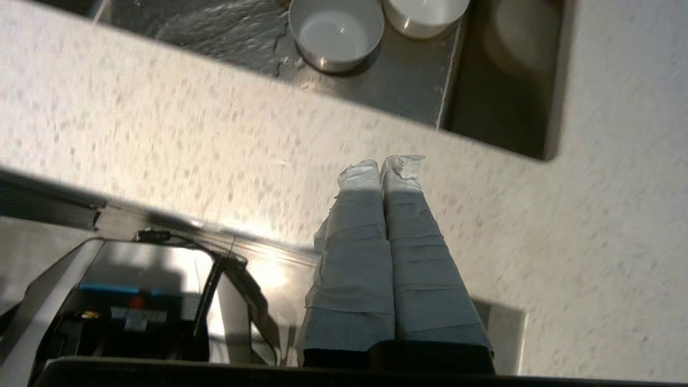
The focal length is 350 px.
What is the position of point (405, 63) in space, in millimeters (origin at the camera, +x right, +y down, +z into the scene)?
(82, -183, 482)

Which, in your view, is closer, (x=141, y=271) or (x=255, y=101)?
(x=255, y=101)

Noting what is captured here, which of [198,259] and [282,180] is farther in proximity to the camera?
[198,259]

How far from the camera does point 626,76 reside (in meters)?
0.256

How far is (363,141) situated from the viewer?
0.217 metres

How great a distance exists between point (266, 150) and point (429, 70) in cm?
35.5

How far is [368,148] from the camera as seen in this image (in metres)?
0.217

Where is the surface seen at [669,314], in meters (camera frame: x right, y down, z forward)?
(0.207, 0.077, 0.219)

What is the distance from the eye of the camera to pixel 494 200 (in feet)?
0.724

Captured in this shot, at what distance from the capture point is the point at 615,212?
0.756 feet

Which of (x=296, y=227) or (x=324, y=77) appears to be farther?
(x=324, y=77)

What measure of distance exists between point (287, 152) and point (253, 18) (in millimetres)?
351

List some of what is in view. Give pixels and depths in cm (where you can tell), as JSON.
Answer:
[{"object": "white bowl", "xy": [427, 13]}, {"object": "grey-white bowl", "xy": [335, 32], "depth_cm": 47.0}]

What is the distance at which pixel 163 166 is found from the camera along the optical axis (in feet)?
0.648

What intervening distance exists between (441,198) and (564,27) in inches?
7.10

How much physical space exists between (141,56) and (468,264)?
23.6cm

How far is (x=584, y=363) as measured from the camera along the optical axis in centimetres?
20.6

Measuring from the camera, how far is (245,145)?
207mm
